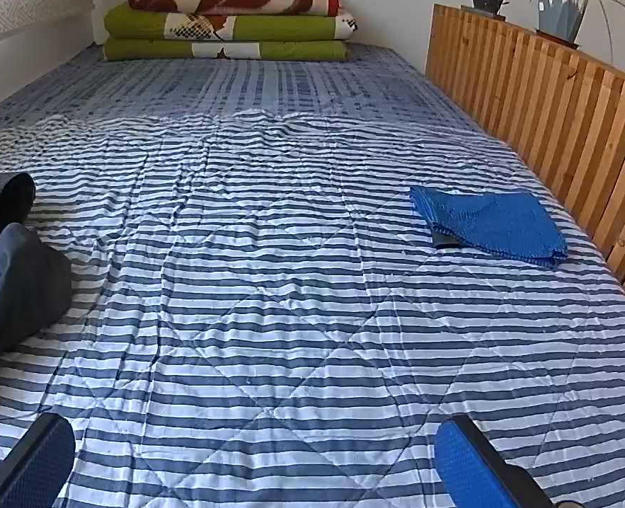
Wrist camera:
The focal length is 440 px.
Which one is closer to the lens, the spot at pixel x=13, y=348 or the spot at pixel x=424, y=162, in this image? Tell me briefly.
Going with the spot at pixel x=13, y=348.
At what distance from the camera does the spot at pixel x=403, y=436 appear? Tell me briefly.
12.6 inches or so.
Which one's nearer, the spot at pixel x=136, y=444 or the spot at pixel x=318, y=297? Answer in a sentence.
That would be the spot at pixel x=136, y=444.
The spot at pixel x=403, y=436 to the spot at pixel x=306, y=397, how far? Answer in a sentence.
My estimate is 3.4 inches.
